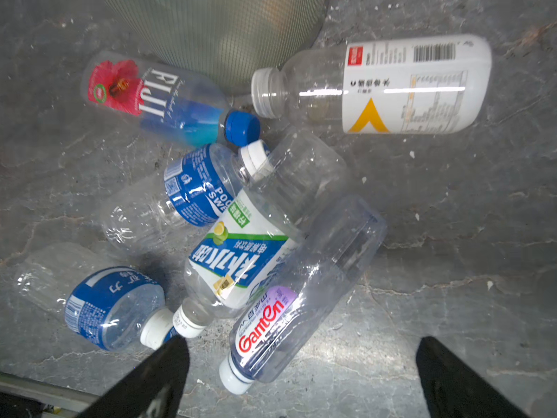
Lining up the fingers on the white cap at (237,383) means moving them 58mm left and 117mm down.
Moving straight along its axis, the tool tip reaches the level of the white cap at (237,383) after 52mm.
